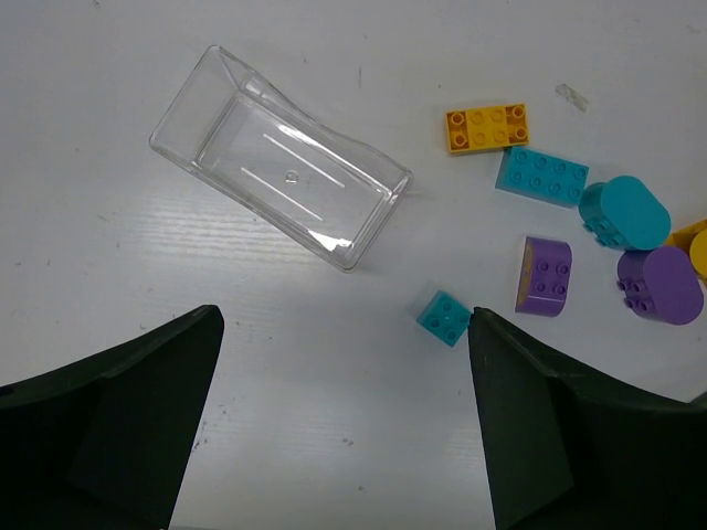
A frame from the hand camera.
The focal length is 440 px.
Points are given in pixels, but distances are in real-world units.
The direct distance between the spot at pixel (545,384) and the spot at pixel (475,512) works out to 13.3 inches.
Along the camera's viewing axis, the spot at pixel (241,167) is 13.5 inches out.
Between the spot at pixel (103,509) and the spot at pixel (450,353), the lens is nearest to the spot at pixel (103,509).
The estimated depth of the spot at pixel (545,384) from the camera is 3.1 inches.
